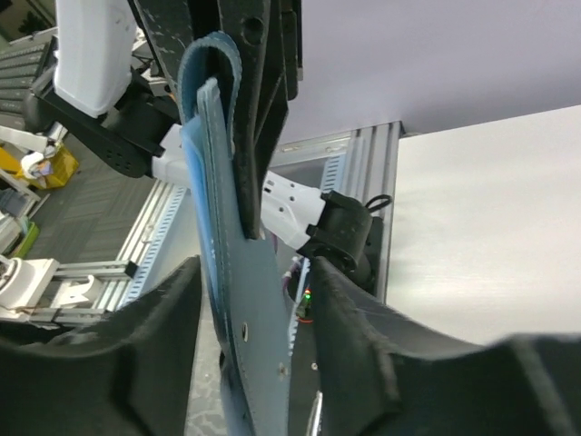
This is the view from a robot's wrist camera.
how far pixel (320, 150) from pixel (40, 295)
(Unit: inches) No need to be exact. 27
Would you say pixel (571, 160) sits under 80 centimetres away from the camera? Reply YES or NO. YES
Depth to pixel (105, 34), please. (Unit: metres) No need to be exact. 0.30
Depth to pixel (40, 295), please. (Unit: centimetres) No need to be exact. 82
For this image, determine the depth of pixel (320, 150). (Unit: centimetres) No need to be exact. 76
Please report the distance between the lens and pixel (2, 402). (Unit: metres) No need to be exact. 0.04
